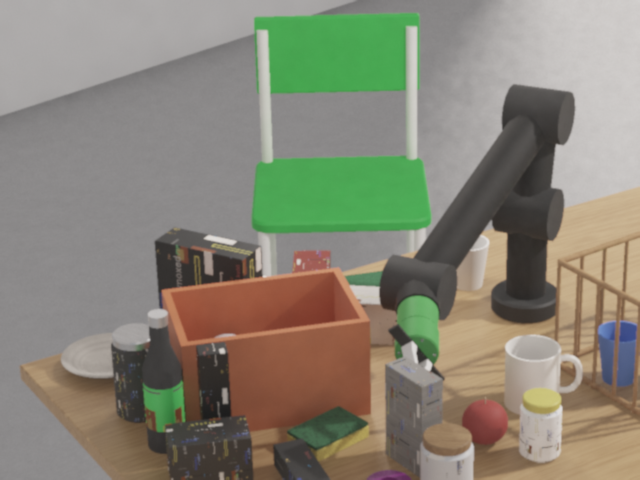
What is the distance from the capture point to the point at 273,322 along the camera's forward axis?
9.230 feet

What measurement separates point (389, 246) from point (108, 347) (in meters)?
2.162

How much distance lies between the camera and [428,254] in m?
2.766

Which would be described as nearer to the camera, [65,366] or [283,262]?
[65,366]

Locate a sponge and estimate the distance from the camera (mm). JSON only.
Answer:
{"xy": [330, 432], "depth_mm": 2609}

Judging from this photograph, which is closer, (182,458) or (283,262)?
(182,458)

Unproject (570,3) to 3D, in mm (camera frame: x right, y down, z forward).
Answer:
(1069, -1009, 7155)

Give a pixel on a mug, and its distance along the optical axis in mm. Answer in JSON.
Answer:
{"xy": [534, 368], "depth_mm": 2653}

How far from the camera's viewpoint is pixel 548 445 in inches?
100.34

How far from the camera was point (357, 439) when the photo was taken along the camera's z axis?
2.627 metres

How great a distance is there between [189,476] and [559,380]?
0.624 metres

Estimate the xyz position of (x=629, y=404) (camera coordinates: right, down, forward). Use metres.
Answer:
(0.497, 0.264, 2.695)

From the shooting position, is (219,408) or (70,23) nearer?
(219,408)

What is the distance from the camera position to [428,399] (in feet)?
8.142

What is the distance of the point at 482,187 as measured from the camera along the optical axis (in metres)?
2.814

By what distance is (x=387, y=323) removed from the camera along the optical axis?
2900mm

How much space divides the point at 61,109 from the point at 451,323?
3415mm

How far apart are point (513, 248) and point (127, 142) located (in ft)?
10.024

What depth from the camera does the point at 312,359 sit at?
103.98 inches
